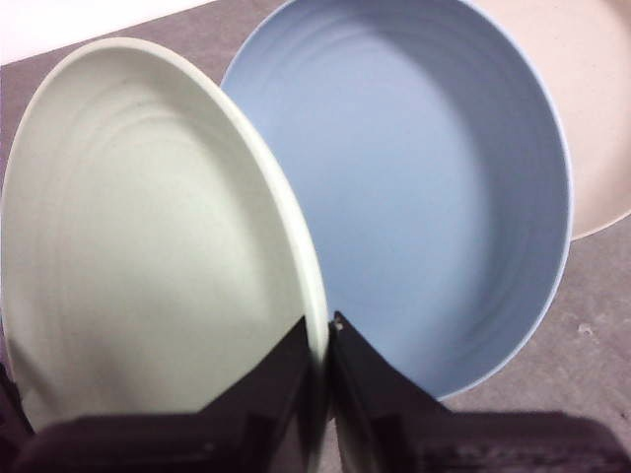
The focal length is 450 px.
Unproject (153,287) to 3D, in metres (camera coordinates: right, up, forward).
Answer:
(-0.065, -0.019, 0.173)

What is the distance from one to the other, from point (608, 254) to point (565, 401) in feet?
0.448

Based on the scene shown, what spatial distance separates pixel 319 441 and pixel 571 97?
11.26 inches

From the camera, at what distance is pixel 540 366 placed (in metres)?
0.295

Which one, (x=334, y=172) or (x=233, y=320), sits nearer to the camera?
(x=233, y=320)

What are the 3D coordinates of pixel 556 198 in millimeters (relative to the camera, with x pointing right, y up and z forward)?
(84, 14, 161)

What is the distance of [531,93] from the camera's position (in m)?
0.159

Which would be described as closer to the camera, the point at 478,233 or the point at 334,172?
the point at 478,233

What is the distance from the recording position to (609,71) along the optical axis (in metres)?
0.281

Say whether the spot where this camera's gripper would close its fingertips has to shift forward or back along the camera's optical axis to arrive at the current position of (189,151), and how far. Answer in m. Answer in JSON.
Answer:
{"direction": "forward", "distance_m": 0.018}

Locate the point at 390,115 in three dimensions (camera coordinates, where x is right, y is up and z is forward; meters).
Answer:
(0.033, 0.060, 0.220)

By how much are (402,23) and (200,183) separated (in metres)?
0.118

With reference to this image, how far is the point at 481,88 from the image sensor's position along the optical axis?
18.1cm

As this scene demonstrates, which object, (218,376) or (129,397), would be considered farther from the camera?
(129,397)

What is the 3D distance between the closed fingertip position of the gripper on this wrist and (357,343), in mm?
26

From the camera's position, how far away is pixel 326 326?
116 millimetres

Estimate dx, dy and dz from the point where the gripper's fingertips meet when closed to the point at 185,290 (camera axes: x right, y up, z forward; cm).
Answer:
(-5.0, 0.7, 3.1)

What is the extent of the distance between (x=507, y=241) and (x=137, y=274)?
150mm

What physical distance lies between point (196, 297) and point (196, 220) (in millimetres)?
28

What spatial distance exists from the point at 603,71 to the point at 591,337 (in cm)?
17.6

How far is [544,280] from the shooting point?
16.9 centimetres

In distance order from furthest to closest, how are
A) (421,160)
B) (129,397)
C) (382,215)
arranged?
(382,215) > (421,160) > (129,397)

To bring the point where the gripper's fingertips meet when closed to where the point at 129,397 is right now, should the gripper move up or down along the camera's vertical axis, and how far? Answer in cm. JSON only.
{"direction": "down", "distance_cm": 4.0}

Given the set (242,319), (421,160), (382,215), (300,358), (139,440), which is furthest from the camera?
(382,215)

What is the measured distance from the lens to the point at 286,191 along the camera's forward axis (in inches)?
4.32

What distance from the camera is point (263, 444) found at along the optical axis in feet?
0.213

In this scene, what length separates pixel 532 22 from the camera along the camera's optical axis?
302 mm
